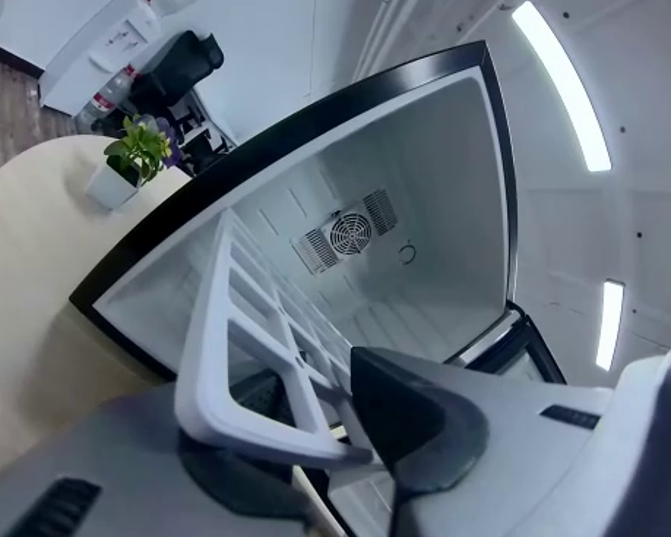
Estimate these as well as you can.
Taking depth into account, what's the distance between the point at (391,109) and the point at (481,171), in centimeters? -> Around 14.9 cm.
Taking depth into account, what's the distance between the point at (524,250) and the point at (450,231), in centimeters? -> Around 387.3 cm.
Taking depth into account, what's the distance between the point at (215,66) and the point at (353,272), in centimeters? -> Around 232.4 cm.
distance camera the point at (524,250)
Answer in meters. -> Around 2.962 m.
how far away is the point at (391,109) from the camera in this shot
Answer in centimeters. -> Around 13.6 cm.
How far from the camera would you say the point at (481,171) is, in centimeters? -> Around 21.3 cm.
